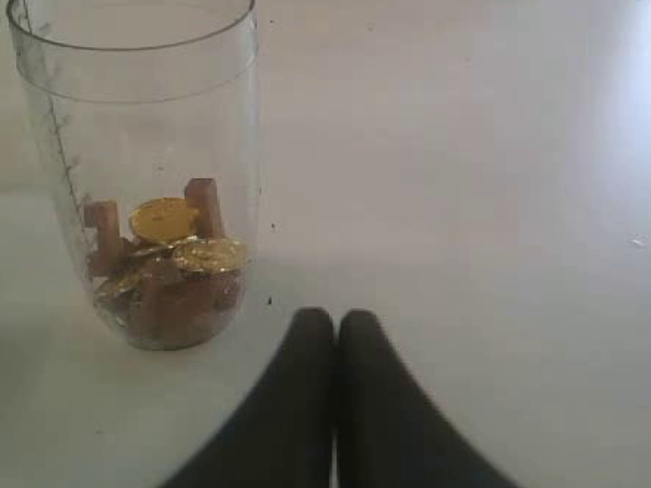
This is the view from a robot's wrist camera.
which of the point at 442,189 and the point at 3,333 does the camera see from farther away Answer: It's the point at 442,189.
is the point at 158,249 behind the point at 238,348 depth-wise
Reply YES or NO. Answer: NO
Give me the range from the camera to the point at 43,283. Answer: Roughly 372mm from the viewpoint.
